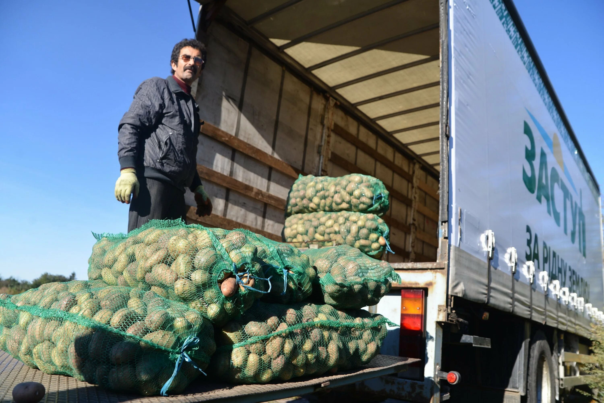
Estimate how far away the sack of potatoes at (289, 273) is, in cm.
247.7
